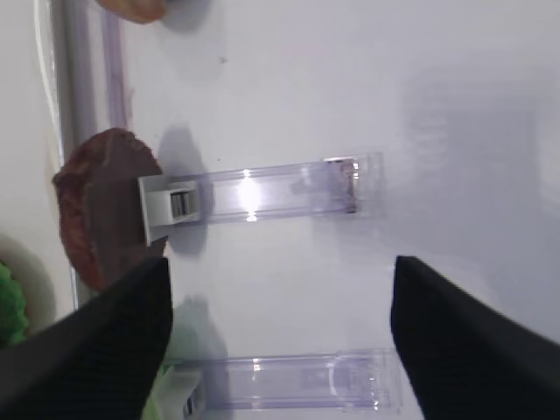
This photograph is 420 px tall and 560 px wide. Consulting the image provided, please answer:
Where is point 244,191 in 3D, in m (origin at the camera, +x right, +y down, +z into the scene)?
(-0.025, -0.003, 0.280)

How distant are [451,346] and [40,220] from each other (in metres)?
0.300

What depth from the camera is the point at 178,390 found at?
0.881 ft

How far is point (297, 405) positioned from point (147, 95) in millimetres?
229

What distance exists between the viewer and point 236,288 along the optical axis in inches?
11.26

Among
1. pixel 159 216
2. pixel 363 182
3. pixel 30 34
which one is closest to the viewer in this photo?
pixel 159 216

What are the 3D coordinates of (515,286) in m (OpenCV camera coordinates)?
(0.140, 0.054, 0.259)

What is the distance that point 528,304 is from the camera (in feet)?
0.848

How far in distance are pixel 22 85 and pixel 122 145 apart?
126 millimetres

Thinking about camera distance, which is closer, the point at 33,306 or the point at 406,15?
the point at 406,15

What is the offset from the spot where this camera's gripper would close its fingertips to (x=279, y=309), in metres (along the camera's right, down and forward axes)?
(-0.002, 0.049, 0.160)

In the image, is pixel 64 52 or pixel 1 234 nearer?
pixel 64 52

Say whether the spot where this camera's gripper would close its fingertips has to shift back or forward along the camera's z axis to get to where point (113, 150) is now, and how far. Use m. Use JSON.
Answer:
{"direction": "forward", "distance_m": 0.101}

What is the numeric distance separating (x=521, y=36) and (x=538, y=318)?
166 millimetres

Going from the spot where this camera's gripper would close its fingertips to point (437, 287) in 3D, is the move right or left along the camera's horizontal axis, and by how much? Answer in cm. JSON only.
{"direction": "right", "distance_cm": 3.6}

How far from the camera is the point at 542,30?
246mm

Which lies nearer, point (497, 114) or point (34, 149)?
point (497, 114)

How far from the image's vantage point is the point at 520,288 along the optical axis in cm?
25.8

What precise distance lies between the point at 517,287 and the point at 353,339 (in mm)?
104

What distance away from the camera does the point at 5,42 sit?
299 millimetres

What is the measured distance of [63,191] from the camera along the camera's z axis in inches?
7.77

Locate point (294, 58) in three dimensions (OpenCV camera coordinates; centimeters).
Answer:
(0.7, -8.7, 26.9)

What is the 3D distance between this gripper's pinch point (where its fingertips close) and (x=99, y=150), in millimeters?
138

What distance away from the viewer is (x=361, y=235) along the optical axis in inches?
10.65

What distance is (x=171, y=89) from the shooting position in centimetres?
28.3

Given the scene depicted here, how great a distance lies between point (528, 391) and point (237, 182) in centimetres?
23.3

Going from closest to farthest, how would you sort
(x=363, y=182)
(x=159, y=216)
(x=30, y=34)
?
(x=159, y=216), (x=363, y=182), (x=30, y=34)
